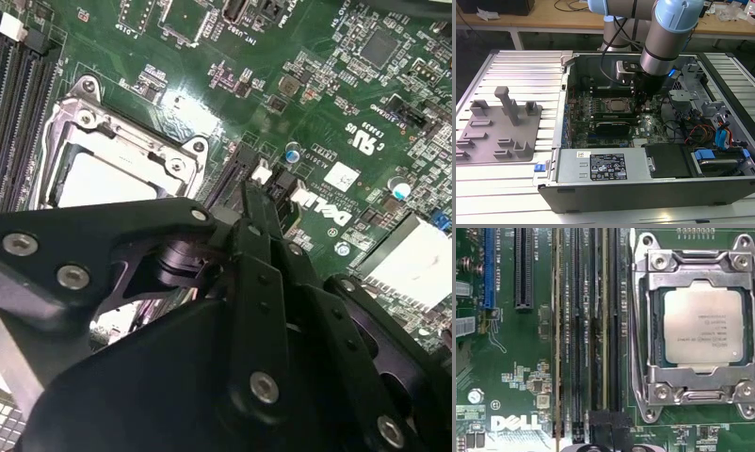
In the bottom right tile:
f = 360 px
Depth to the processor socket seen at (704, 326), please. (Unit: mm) Looks like 189 mm.
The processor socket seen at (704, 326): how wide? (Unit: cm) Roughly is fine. Around 4 cm, I'd say.
